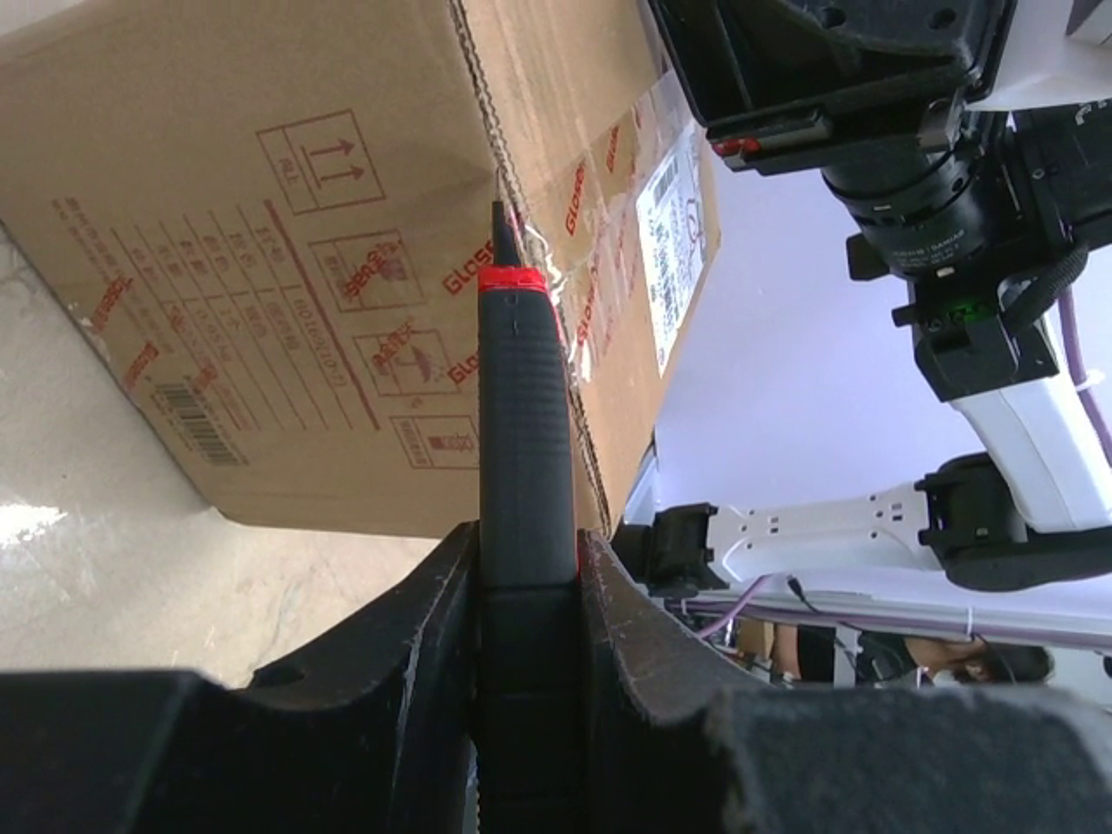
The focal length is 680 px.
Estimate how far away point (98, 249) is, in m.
0.212
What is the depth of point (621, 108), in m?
0.226
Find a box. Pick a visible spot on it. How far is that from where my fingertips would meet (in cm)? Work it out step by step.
Where the fingertips would meet: at (529, 534), depth: about 14.8 cm
Box: at (249, 186), depth: about 17.9 cm
Forward = object depth - fingertip depth = 17.9 - 14.8 = 3.1 cm
Right of the fingertips: about -7.6 cm
Down from the fingertips: about -8.7 cm
Straight-line distance = sqrt(forward^2 + right^2 + down^2) = sqrt(3.1^2 + (-7.6)^2 + (-8.7)^2) = 12.0 cm
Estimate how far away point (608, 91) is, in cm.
21.5
